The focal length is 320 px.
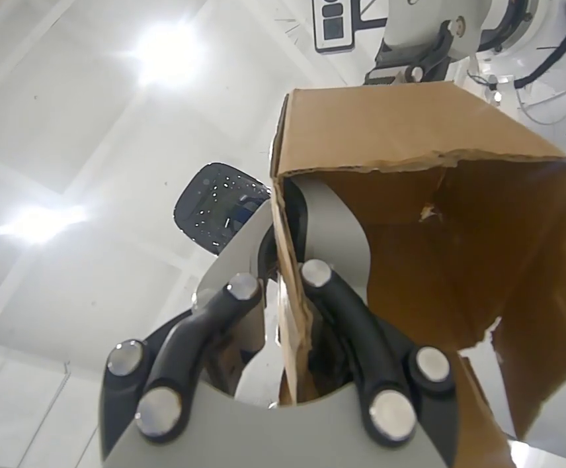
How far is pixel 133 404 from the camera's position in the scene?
2.58 inches

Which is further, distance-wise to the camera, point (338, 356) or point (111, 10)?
point (111, 10)

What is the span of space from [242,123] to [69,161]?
211.1 centimetres

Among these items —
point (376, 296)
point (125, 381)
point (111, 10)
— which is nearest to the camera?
point (125, 381)

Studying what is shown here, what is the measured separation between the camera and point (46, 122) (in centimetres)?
325.9

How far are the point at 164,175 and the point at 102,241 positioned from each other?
115.8 cm

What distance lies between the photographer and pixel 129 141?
3550 millimetres

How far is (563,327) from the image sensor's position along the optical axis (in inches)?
4.04

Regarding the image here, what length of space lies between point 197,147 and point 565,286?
3.973m

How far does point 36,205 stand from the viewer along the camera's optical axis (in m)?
3.498

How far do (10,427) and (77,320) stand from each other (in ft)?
6.251

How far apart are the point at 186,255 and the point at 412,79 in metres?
4.112

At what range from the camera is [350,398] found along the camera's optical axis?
0.213 ft

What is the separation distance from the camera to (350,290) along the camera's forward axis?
0.276 ft

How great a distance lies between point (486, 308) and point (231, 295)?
115mm

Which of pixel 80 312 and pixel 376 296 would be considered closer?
pixel 376 296

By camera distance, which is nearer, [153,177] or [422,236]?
[422,236]

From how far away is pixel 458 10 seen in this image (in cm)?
16.6

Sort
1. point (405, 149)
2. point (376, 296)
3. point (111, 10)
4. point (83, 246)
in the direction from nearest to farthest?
point (405, 149) → point (376, 296) → point (111, 10) → point (83, 246)

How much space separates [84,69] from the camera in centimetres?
321.4

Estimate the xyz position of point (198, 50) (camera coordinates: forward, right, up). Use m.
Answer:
(3.454, -0.954, 2.162)

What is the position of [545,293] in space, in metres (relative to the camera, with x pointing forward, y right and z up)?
(0.109, 0.089, -0.020)

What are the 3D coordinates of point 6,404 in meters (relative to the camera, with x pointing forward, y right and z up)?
(4.115, -3.691, -2.323)
